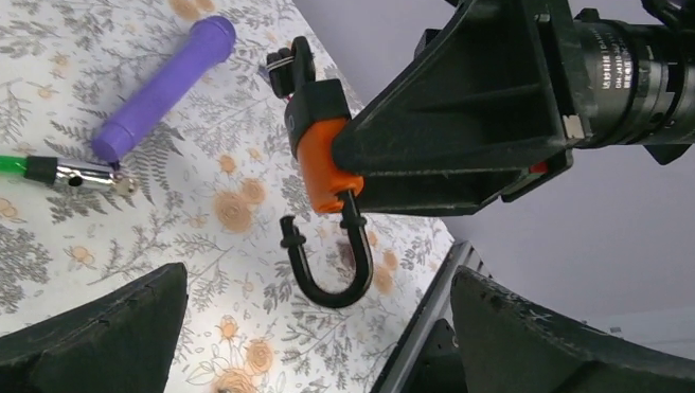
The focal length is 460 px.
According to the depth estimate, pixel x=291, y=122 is seven inches from the camera.
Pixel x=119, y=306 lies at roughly four inches from the camera.
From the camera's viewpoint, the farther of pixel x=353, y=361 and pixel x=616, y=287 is pixel x=616, y=287.
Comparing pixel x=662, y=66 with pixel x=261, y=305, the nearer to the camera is pixel x=662, y=66.
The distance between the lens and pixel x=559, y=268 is thirty inches.
